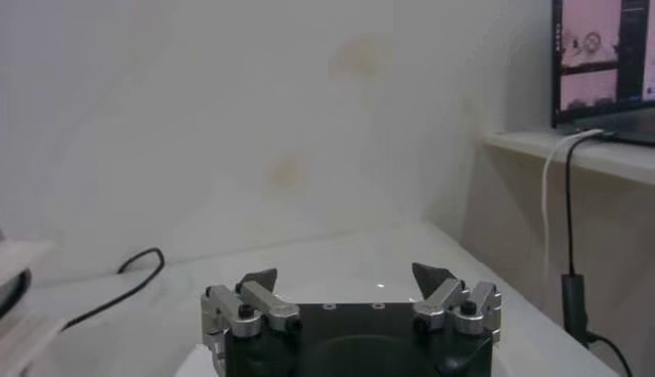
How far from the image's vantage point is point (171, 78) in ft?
1.77

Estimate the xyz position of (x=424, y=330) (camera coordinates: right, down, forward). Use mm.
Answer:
(40, 58, 144)

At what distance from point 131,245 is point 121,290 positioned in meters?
0.09

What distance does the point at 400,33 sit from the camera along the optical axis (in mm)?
589

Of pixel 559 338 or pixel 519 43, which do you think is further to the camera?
pixel 519 43

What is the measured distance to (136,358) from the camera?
0.40 meters

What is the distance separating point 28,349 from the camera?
9.02 inches

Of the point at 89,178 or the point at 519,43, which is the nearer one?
the point at 89,178

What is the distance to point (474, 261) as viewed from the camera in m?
0.52

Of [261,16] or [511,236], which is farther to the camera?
[511,236]

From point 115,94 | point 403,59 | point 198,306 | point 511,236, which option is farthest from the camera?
point 511,236

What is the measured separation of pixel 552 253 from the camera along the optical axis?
0.74 meters

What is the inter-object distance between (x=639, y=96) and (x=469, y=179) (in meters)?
0.33

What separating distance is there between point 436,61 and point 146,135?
52.3 centimetres

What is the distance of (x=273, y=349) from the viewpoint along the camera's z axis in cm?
13.3

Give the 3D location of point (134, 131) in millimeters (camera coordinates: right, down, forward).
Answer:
(-323, -104, 552)

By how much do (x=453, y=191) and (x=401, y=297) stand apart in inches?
13.61

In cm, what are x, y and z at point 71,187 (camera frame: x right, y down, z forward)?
(-43.4, -1.1, 55.8)

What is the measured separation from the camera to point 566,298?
0.45m

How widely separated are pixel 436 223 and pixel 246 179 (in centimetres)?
39.6

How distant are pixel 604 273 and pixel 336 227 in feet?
2.16

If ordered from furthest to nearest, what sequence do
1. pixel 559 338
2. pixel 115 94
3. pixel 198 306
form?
pixel 115 94
pixel 198 306
pixel 559 338

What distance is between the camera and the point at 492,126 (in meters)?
0.67
